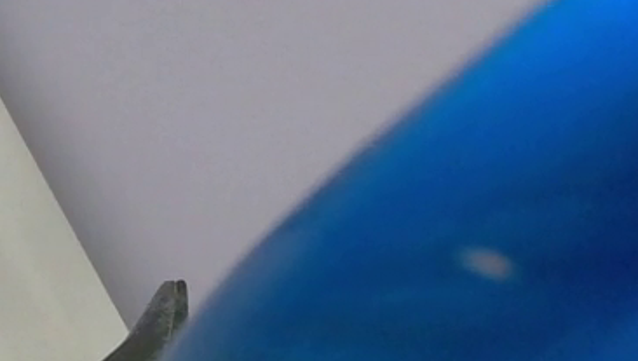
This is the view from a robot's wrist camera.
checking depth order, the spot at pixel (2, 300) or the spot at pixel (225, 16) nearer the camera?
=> Measured from the camera, the closer of the spot at pixel (2, 300) and the spot at pixel (225, 16) is the spot at pixel (2, 300).
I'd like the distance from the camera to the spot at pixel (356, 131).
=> Relative to the camera, the spot at pixel (356, 131) sits at a depth of 0.801 m.
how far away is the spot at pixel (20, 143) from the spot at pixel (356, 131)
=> The spot at pixel (356, 131) and the spot at pixel (20, 143) sit about 0.373 m from each other.
